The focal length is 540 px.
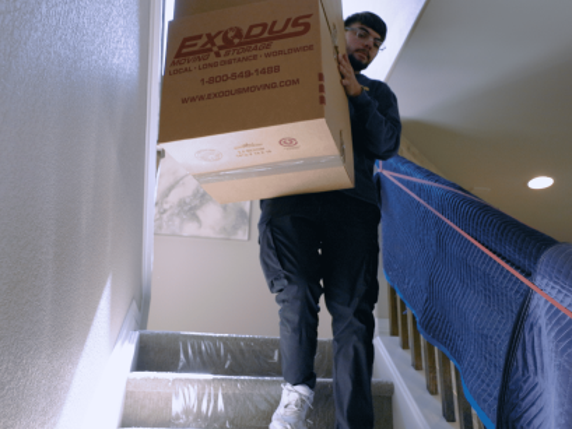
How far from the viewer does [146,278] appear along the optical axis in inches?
83.0

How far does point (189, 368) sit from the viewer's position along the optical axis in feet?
6.22

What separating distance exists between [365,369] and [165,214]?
2.38 metres

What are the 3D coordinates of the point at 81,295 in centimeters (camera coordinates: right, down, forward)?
(-40, 16, 112)

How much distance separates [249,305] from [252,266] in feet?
0.80

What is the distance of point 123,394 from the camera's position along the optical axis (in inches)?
62.1

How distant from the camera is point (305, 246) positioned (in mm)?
1383

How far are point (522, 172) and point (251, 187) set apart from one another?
98.1 inches

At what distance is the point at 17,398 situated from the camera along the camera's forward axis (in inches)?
29.9

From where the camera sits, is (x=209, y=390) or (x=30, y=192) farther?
(x=209, y=390)

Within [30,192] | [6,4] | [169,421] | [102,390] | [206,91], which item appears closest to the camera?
[6,4]

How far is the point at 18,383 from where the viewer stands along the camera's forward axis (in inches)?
29.9

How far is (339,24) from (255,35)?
34cm

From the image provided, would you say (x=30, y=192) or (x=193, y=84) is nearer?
(x=30, y=192)

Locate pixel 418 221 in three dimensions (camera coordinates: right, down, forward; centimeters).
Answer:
(37, 2, 149)

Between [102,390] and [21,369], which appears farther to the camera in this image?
[102,390]

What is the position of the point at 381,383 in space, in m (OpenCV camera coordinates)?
(0.30, 0.53, 1.72)

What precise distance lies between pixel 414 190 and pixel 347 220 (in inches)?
9.8

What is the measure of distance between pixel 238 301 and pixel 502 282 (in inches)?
105

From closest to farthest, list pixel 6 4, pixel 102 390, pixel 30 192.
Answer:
pixel 6 4 < pixel 30 192 < pixel 102 390

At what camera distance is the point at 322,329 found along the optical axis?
11.5ft

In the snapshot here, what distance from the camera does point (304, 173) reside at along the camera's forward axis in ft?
3.82

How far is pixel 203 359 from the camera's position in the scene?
1903mm
